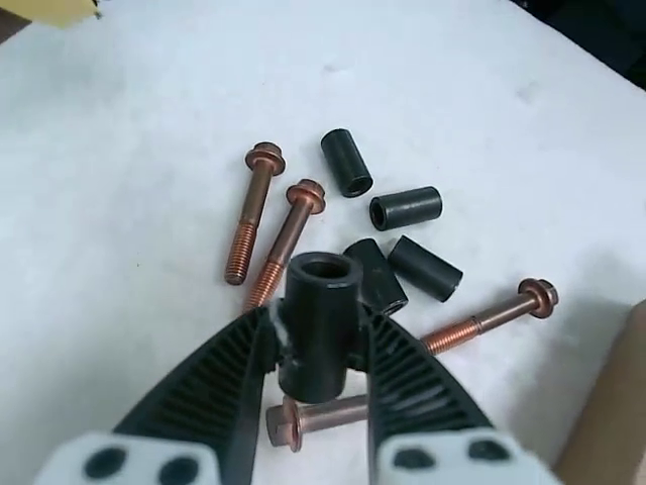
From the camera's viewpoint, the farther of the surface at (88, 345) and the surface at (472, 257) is the surface at (472, 257).
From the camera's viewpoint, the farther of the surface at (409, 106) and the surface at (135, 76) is the surface at (409, 106).
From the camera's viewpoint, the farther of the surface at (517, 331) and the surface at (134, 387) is the surface at (517, 331).
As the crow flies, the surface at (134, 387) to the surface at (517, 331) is 7 inches.
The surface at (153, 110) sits 9 inches from the camera.
